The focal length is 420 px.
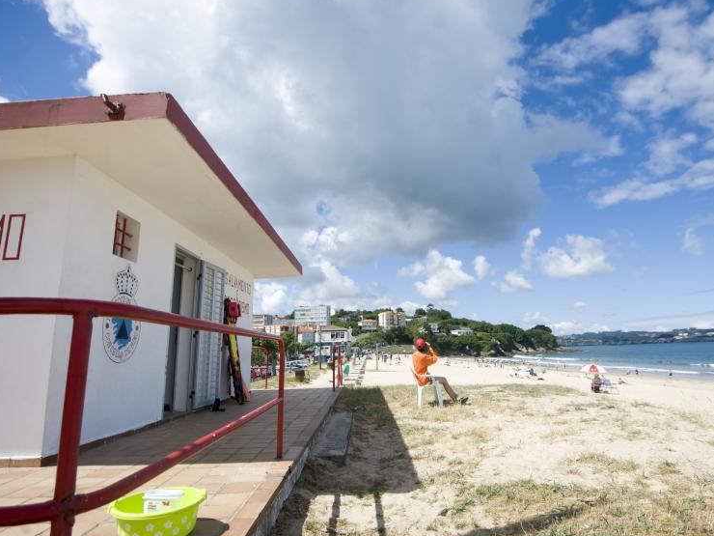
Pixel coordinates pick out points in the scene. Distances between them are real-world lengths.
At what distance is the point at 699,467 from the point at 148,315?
17.1ft

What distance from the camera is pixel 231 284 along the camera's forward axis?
904cm

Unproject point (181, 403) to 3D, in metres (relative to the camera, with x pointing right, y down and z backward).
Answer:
(-2.83, 2.20, -7.12)

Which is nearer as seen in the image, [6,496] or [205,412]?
[6,496]

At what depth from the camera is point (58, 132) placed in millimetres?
3830

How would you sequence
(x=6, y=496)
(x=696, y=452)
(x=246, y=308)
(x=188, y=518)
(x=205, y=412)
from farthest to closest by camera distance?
(x=246, y=308)
(x=205, y=412)
(x=696, y=452)
(x=6, y=496)
(x=188, y=518)

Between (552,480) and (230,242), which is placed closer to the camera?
(552,480)

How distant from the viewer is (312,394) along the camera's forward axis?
950 centimetres

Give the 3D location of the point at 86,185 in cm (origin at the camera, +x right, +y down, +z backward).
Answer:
(-273, -83, -446)

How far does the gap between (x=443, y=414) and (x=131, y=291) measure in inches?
198

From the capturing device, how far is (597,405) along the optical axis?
27.7ft

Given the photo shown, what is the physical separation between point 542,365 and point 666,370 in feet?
36.5

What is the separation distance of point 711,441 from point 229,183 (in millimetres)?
6877

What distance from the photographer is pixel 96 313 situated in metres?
1.30

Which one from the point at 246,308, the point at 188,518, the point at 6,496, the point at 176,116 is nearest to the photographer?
the point at 188,518

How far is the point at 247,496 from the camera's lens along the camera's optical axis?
9.14ft

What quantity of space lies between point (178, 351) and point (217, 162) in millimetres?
3928

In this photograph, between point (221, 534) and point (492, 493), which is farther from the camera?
point (492, 493)

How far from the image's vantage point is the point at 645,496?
3280 mm

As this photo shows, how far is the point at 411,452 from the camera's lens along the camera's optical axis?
16.0 feet

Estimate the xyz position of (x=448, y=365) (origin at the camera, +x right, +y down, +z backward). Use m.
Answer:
(8.75, 9.26, -39.62)

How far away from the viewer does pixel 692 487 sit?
11.4 ft

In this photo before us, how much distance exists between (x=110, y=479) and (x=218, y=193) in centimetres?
319
